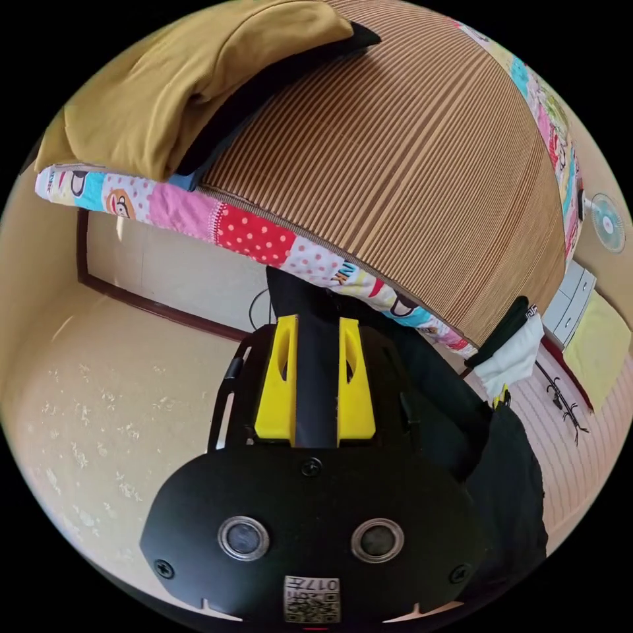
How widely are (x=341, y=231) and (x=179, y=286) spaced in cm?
87.4

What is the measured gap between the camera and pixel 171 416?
484mm

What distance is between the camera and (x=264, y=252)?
22.6cm

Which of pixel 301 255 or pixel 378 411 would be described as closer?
pixel 378 411

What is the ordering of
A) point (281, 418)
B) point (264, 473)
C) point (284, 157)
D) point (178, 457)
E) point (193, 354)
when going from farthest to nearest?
point (193, 354) > point (178, 457) > point (284, 157) > point (281, 418) > point (264, 473)

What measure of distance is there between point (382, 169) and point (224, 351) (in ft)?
3.040

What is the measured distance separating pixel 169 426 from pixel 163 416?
0.046 meters

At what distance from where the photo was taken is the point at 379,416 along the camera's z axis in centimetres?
6.7

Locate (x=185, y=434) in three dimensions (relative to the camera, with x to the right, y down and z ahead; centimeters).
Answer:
(-46.4, 38.4, 47.3)

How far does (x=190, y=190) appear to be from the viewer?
144mm

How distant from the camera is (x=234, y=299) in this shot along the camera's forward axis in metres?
0.839

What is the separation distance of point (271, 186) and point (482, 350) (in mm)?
764

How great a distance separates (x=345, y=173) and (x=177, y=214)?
0.708 ft

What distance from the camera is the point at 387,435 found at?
6.0 centimetres

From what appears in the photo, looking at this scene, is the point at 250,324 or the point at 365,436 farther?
the point at 250,324

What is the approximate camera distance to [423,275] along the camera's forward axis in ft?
0.920

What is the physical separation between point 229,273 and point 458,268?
32.06 inches

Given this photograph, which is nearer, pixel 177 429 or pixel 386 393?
pixel 386 393

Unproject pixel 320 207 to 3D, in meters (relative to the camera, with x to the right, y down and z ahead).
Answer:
(0.001, -0.137, 0.197)

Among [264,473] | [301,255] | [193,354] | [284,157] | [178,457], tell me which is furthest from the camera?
[193,354]

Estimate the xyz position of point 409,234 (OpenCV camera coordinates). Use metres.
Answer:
(0.130, -0.128, 0.234)

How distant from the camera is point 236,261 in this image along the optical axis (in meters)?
0.716

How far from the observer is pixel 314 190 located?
183 millimetres
